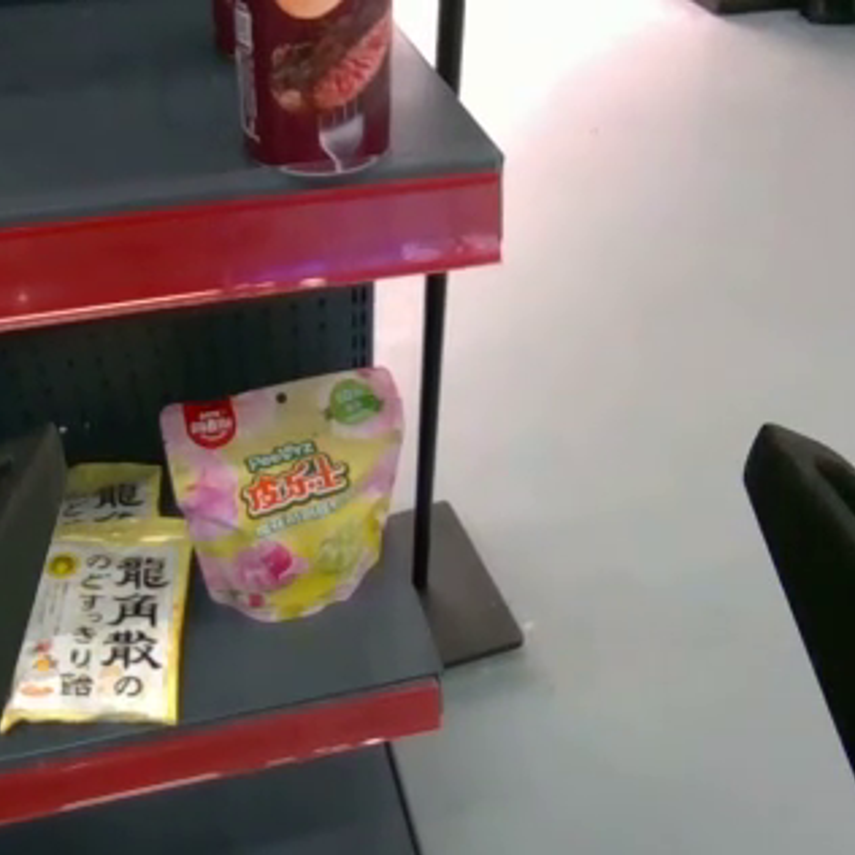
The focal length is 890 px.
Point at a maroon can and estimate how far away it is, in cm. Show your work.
Location: (309, 66)
Edges: (242, 87), (388, 87)
Span in pixels = 388 - 242 = 146 px
Physical span ≈ 5.9 cm
Distance from the camera = focal length · physical span / span in pixels = 890 · 5.9 / 146 = 36.0 cm
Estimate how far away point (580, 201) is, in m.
2.12
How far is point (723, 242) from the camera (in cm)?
202.7
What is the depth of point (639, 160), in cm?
225.3
